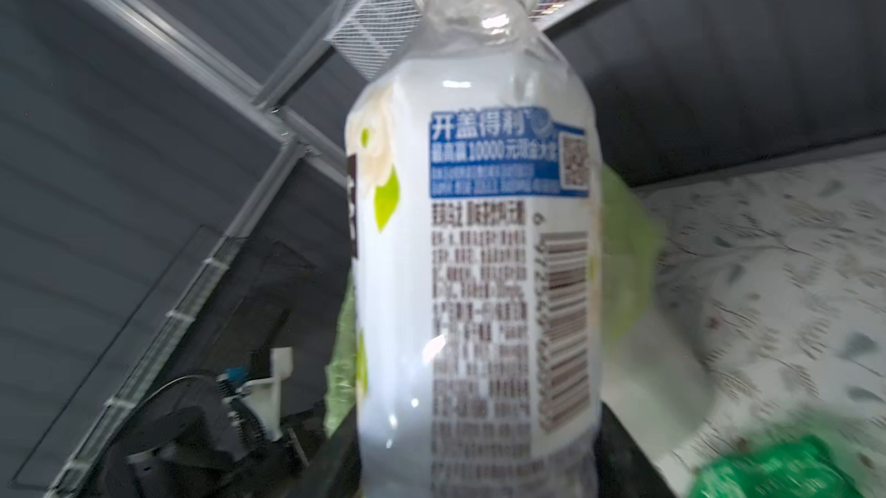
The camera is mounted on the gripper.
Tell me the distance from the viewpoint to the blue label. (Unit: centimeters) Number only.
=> 6.5
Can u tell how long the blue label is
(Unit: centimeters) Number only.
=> 3.0
